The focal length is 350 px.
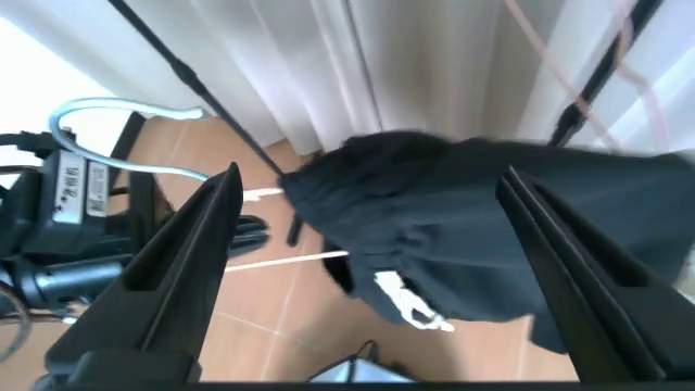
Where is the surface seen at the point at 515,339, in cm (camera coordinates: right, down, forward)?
(57.2, 48.8, 117.9)

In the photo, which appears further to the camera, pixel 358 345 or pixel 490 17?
pixel 358 345

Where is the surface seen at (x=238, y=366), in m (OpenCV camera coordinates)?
(-0.398, 0.655, 1.337)

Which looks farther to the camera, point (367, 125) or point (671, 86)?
point (367, 125)

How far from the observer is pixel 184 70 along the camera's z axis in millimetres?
763

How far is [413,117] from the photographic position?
1138 millimetres

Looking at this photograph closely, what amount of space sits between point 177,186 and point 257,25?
3.547 ft

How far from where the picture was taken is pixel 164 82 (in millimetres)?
1479

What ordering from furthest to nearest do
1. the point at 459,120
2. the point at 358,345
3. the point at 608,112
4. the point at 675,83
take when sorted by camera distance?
the point at 358,345
the point at 459,120
the point at 608,112
the point at 675,83

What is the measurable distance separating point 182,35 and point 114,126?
3.238 ft

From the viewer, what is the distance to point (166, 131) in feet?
6.188

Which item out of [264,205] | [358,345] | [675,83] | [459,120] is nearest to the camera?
[675,83]

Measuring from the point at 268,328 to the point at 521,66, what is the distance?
1.202 meters

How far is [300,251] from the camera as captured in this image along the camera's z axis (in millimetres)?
1440

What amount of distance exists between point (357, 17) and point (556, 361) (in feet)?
3.855

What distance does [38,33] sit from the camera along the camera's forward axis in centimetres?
129.1

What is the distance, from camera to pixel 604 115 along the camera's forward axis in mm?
855

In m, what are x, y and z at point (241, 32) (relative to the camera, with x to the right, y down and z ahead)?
(-0.270, -0.427, 0.940)

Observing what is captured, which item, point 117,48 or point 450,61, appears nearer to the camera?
point 450,61

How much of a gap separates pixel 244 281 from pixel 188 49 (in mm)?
889

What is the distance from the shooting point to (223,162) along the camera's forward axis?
5.631 feet

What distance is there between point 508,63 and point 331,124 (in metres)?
0.621

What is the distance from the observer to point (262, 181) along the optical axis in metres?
1.612
